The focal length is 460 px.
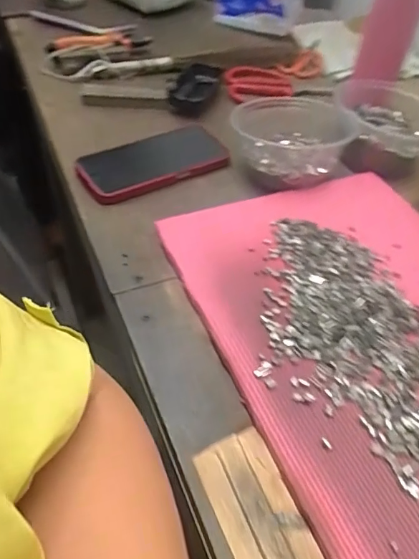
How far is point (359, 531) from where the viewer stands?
274 millimetres

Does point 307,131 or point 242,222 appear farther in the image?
point 307,131

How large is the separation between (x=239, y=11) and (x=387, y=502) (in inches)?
31.46

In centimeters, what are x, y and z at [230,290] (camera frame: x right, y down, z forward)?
(1.9, 1.0, 39.7)

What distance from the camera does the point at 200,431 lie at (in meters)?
0.324

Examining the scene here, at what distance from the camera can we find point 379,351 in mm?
357

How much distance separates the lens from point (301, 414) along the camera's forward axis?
324 millimetres

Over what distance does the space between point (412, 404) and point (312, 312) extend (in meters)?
0.103

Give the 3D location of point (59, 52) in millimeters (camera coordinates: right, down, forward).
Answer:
(-215, -324, 667)

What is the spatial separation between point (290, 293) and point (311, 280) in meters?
0.024

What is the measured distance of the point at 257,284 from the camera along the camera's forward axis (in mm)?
401

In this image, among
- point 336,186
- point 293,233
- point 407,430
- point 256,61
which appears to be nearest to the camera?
point 407,430

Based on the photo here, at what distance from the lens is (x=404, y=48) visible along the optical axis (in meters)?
0.602

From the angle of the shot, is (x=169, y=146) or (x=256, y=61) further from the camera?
(x=256, y=61)

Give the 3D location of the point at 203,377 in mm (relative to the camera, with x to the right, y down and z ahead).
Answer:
(-5, 76, 352)

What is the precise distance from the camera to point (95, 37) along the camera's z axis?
735 millimetres

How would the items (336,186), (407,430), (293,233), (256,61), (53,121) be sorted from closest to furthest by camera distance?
1. (407,430)
2. (293,233)
3. (336,186)
4. (53,121)
5. (256,61)

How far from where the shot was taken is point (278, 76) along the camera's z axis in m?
0.700

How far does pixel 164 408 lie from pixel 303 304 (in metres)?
0.144

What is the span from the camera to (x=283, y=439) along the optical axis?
31.4cm

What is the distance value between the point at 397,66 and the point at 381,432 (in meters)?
0.524

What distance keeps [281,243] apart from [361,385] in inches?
6.11

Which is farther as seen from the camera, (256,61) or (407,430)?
(256,61)
